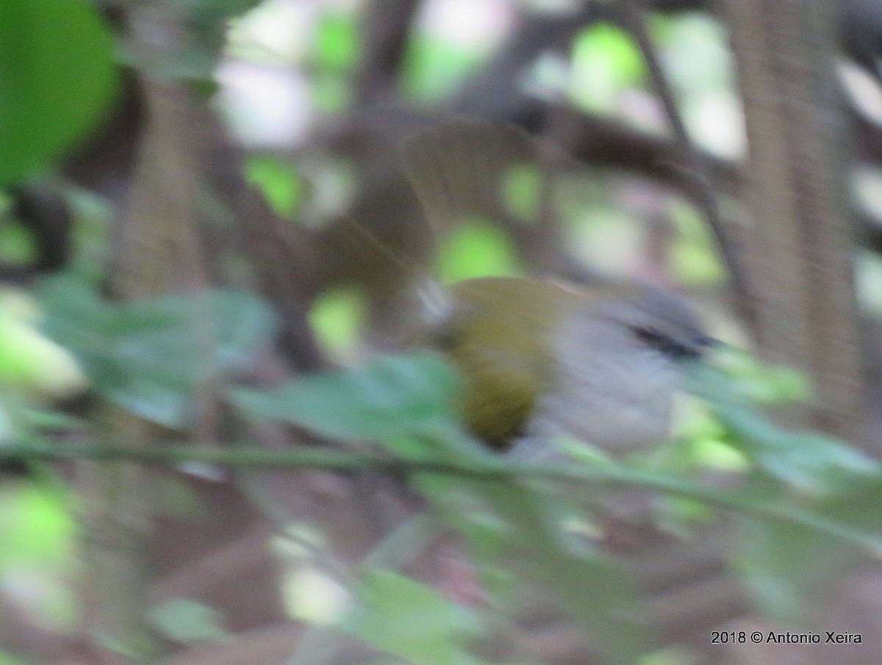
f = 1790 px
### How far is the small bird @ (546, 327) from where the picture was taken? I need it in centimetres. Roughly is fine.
I'd estimate 46 centimetres.

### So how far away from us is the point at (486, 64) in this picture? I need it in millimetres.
The camera is 520 millimetres from the point at (486, 64).

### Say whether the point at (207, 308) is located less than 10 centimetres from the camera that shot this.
no

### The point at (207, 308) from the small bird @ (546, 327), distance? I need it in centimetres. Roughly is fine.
About 20 centimetres, straight-line.

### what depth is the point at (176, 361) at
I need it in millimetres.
257 millimetres.

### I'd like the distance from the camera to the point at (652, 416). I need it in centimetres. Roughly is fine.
About 43 centimetres.

